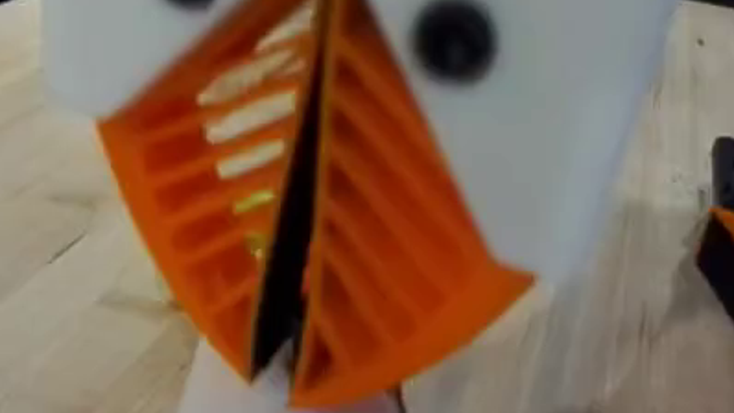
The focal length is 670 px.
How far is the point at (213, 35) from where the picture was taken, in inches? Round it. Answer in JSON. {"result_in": 4}
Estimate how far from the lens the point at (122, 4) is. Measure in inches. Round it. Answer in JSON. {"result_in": 4}
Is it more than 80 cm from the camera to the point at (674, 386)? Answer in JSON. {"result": false}
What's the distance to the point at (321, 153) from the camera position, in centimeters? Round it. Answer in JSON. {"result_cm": 12}
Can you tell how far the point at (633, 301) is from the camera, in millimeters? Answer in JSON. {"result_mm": 406}
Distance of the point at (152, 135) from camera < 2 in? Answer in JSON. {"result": false}
